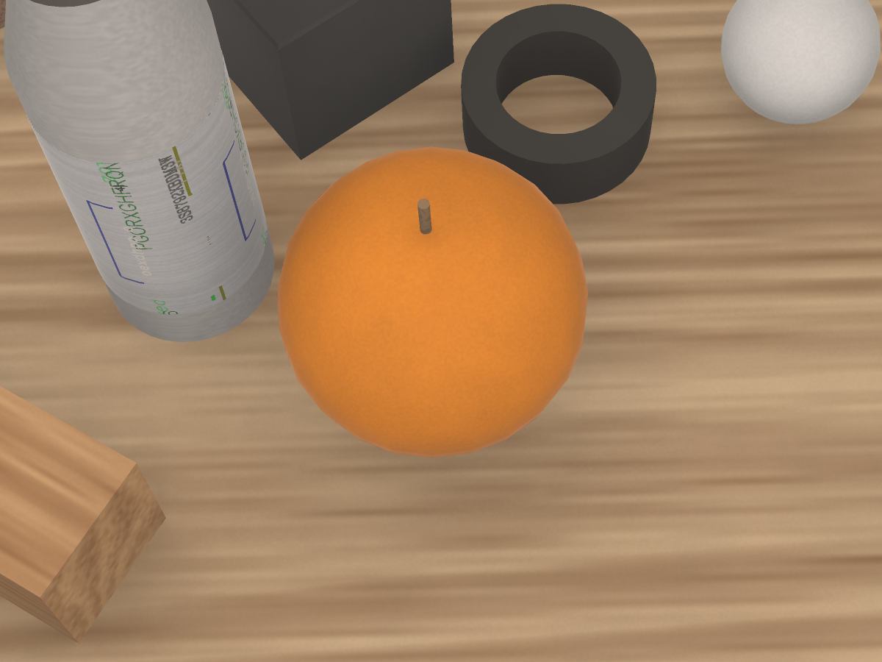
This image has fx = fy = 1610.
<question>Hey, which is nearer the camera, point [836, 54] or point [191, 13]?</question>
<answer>Point [191, 13].</answer>
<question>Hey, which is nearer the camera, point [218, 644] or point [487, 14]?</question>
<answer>Point [218, 644].</answer>
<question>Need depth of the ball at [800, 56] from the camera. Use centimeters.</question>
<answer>Close to 39.4 cm.</answer>
